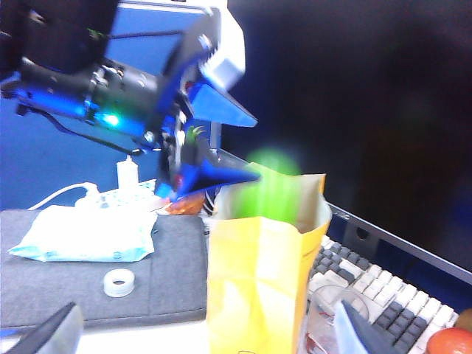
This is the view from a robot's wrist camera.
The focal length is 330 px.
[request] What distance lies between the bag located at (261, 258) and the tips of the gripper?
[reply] Around 21.6 cm, I'd say.
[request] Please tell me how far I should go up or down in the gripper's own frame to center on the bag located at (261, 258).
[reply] Go 14.3 cm down.
